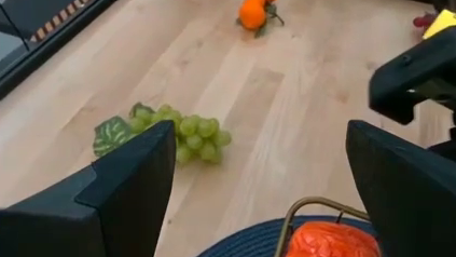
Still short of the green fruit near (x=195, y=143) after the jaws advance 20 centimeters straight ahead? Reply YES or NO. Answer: YES
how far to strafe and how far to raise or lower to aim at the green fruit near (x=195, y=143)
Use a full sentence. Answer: The sideways and vertical offset from the gripper's axis to the green fruit near (x=195, y=143) is 4.7 centimeters left and 14.3 centimeters down.
